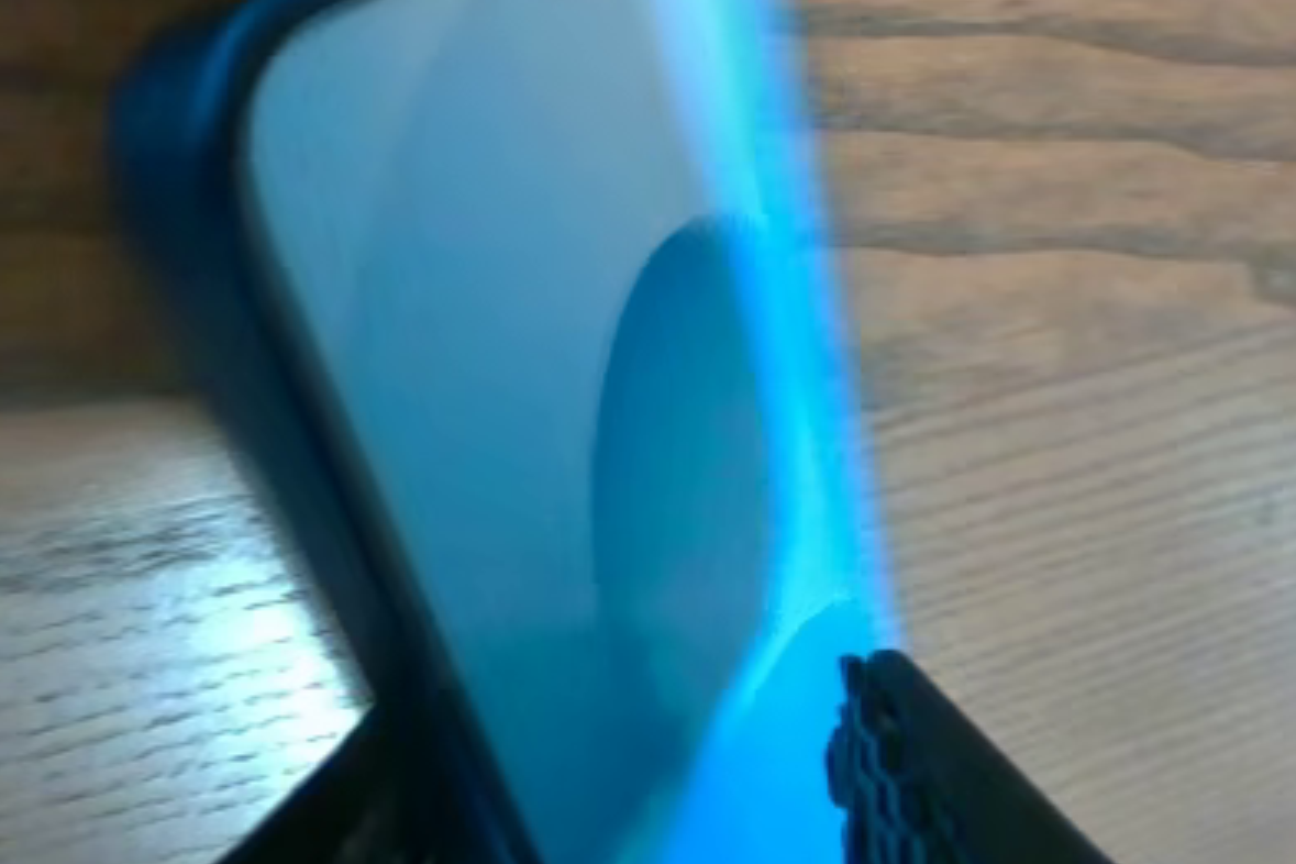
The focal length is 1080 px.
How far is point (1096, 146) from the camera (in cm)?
13.7
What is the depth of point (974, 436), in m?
0.146
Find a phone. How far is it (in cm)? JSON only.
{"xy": [469, 179], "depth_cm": 9.8}
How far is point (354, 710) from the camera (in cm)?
12.4
